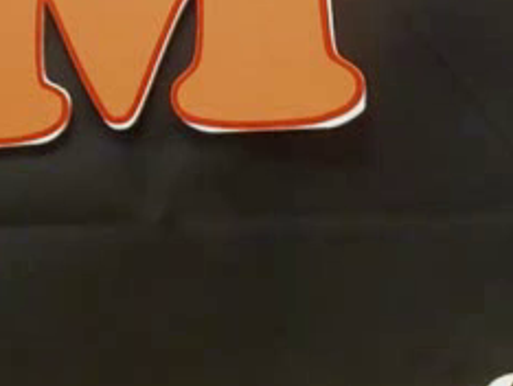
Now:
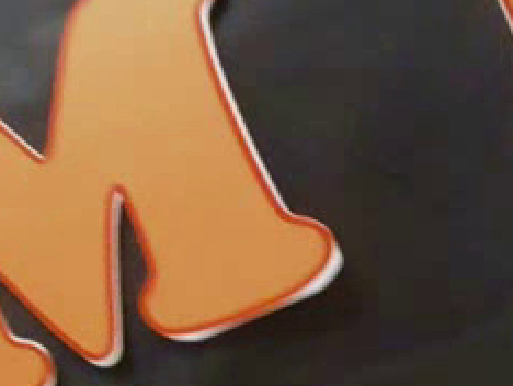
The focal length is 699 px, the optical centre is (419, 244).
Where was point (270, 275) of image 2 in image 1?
[298, 99]
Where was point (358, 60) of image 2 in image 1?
out of view
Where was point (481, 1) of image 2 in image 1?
out of view
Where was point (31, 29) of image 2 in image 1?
out of view
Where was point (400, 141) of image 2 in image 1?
[455, 30]
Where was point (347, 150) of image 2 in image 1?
[406, 21]
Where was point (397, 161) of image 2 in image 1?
[445, 46]
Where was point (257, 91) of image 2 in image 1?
out of view
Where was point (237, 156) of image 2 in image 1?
out of view
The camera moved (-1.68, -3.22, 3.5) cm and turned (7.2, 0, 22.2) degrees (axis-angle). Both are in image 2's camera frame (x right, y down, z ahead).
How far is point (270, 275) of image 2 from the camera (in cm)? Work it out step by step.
Same point in image 1: (298, 99)
Lens distortion: too large to triangulate
Estimated depth ≈ 44.8 cm
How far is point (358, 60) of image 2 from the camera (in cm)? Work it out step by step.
Same point in image 1: out of view, so can't triangulate
Estimated depth ≈ 45.6 cm
